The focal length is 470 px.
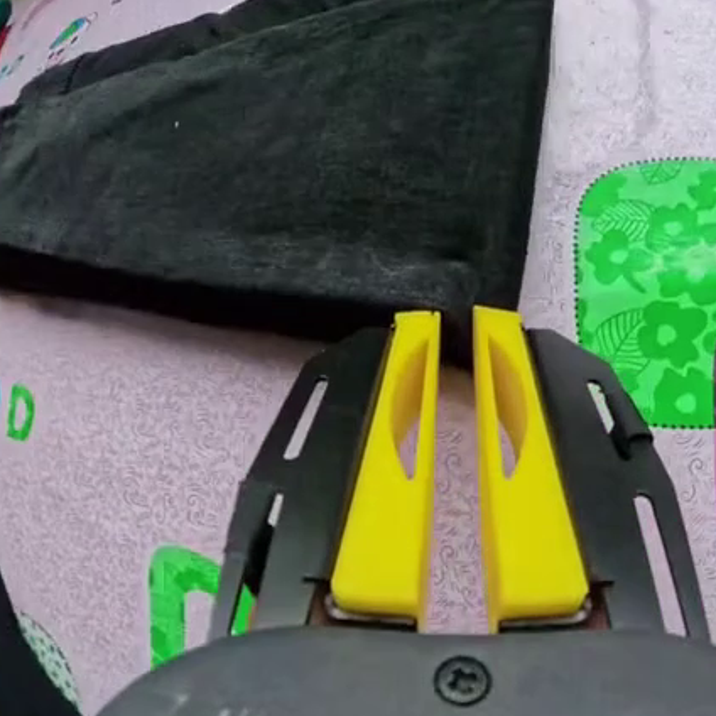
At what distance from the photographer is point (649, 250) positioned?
0.760ft

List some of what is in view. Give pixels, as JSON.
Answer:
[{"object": "black pants", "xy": [294, 161]}]

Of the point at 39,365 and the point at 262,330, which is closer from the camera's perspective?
the point at 262,330

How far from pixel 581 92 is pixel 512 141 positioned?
0.278 ft

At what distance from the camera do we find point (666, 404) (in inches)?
8.43

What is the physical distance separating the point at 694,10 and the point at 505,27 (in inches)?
6.65

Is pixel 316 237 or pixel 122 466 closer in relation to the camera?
pixel 316 237

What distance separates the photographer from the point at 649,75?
251mm

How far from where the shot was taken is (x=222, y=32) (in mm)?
407

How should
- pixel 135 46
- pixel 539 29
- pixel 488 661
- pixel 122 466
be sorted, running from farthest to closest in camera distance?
1. pixel 135 46
2. pixel 122 466
3. pixel 539 29
4. pixel 488 661

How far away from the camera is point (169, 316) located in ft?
1.154

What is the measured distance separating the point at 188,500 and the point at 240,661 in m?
0.285

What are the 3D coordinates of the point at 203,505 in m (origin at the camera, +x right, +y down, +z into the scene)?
(-0.105, 0.097, 0.308)

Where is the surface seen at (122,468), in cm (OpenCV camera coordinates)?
(-18.1, 8.4, 34.3)

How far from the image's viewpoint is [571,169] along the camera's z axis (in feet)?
0.853

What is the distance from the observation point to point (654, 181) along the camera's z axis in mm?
237

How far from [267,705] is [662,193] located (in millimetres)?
302

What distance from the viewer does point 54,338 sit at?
0.410 m
